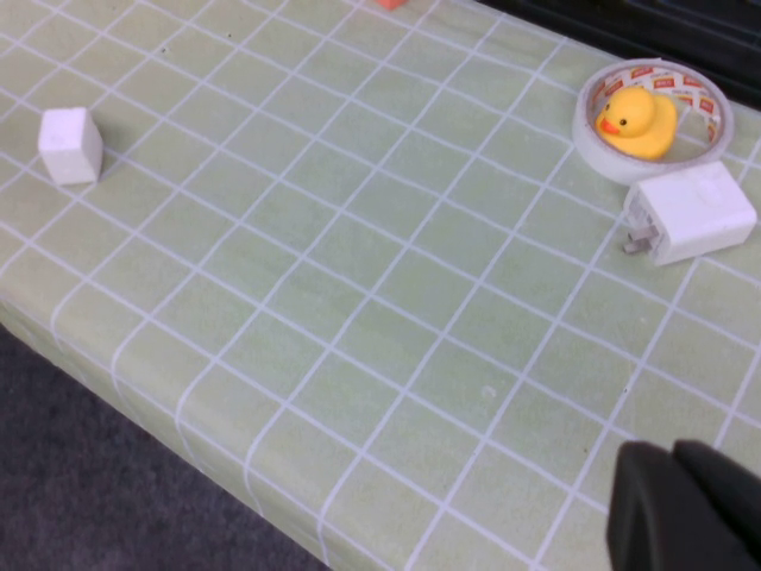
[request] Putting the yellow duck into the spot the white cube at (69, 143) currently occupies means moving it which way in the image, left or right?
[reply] left
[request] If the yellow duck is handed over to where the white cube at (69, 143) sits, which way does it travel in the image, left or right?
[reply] left
